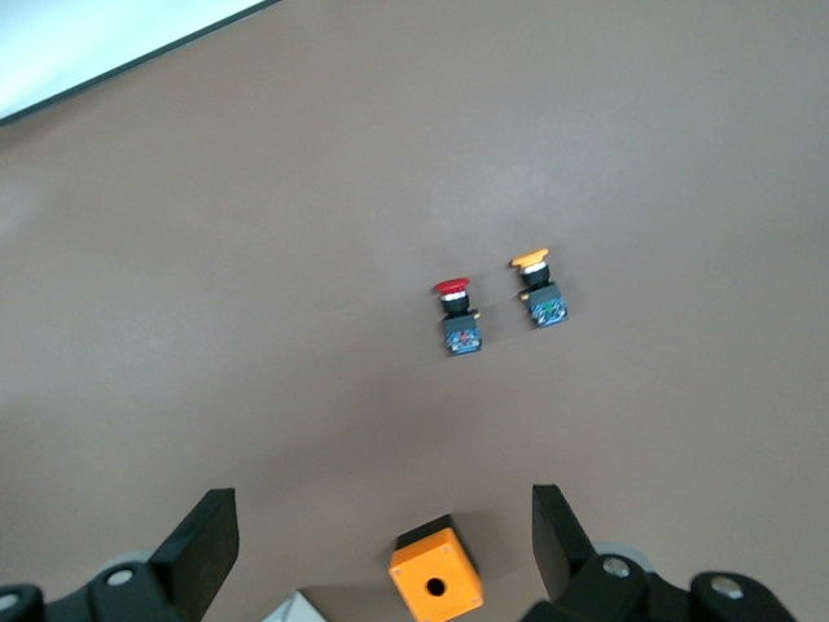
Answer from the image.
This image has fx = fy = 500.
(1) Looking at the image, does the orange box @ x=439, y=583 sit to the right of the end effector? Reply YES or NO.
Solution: YES
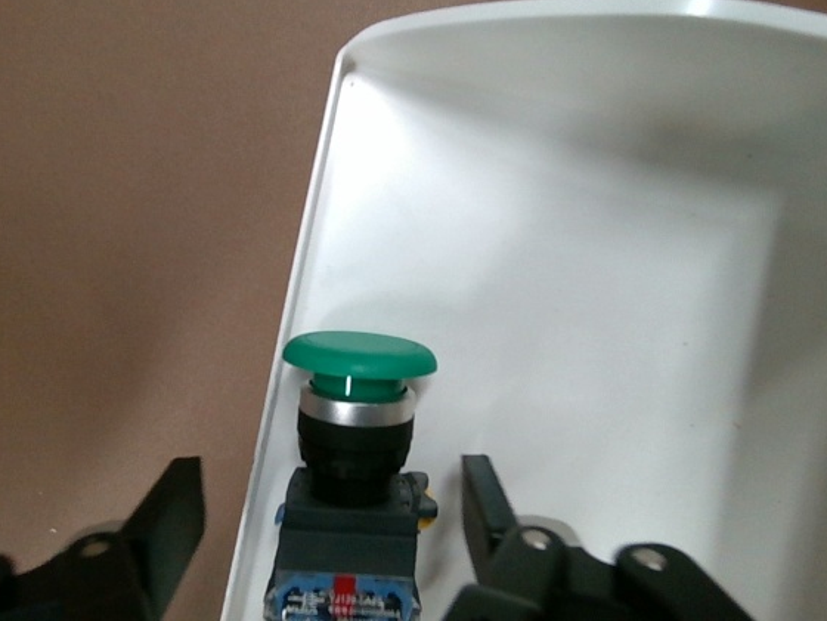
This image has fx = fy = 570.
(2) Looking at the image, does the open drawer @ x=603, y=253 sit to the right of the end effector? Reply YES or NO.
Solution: YES
